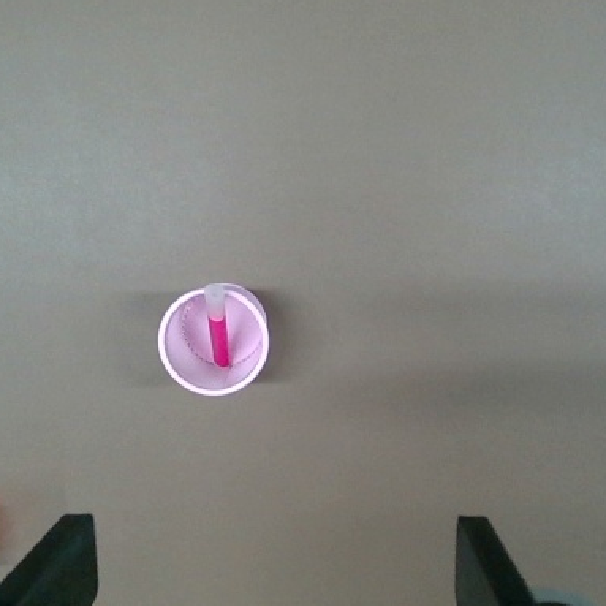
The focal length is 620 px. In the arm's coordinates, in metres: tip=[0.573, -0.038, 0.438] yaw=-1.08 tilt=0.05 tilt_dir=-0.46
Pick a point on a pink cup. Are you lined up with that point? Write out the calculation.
Pink cup: pixel (185, 342)
Going straight down, the gripper lands at: (287, 358)
Gap right in the picture ≈ -0.094 m
Gap up in the picture ≈ 0.021 m
Picture right, in the arm's axes = (cos(yaw), sin(yaw)) = (cos(-1.08), sin(-1.08)) = (0.471, -0.882)
Picture up, in the arm's axes = (-sin(yaw), cos(yaw)) = (0.882, 0.471)
Move = gap right · picture right + gap up · picture up = -0.094 · (0.471, -0.882) + 0.021 · (0.882, 0.471) = (-0.026, 0.093) m
Target = tip + move = (0.573, -0.038) + (-0.026, 0.093) = (0.547, 0.055) m
Distance to move = √((-0.026)² + 0.093²) = 0.097 m
Lined up (within 0.02 m)? 0.097 ≥ 0.02, so no
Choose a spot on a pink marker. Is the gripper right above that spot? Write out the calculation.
Pink marker: pixel (212, 291)
Going straight down, the gripper lands at: (287, 358)
Gap right in the picture ≈ -0.057 m
Gap up in the picture ≈ 0.068 m
Picture right, in the arm's axes = (cos(yaw), sin(yaw)) = (cos(-1.08), sin(-1.08)) = (0.471, -0.882)
Picture up, in the arm's axes = (-sin(yaw), cos(yaw)) = (0.882, 0.471)
Move = gap right · picture right + gap up · picture up = -0.057 · (0.471, -0.882) + 0.068 · (0.882, 0.471) = (0.033, 0.082) m
Target = tip + move = (0.573, -0.038) + (0.033, 0.082) = (0.606, 0.044) m
Distance to move = √(0.033² + 0.082²) = 0.088 m
Lined up (within 0.02 m)? 0.088 ≥ 0.02, so no
